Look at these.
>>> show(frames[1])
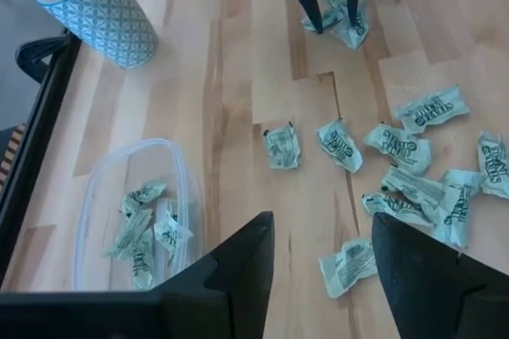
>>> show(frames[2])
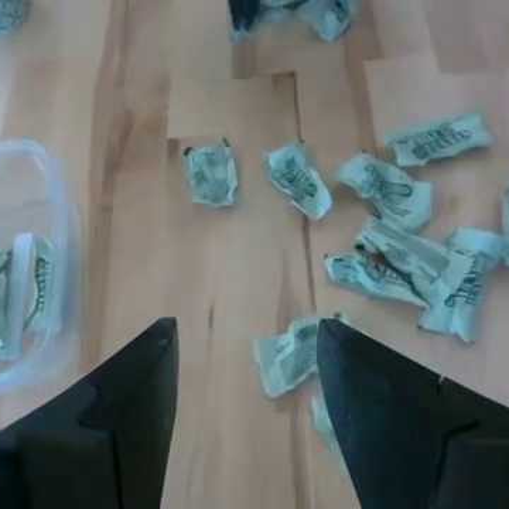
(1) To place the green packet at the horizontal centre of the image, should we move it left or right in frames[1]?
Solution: Left.
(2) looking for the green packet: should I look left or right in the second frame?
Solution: Right.
